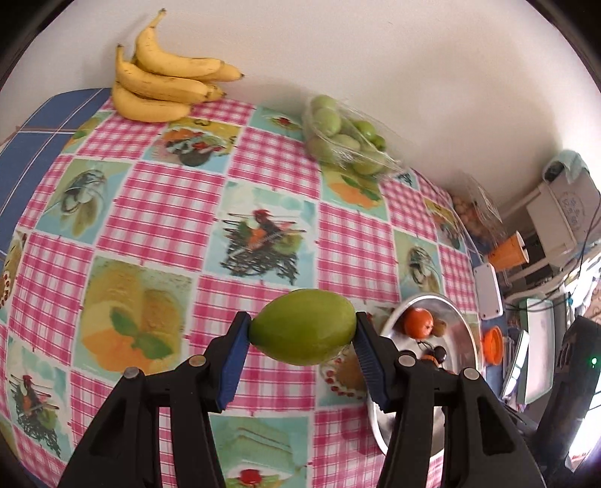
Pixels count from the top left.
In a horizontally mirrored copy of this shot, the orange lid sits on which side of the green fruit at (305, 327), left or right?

left

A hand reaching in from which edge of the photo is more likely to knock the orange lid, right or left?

right

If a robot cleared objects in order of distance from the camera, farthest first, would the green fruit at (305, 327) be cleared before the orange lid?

no

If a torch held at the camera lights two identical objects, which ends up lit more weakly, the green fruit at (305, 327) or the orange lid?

the orange lid

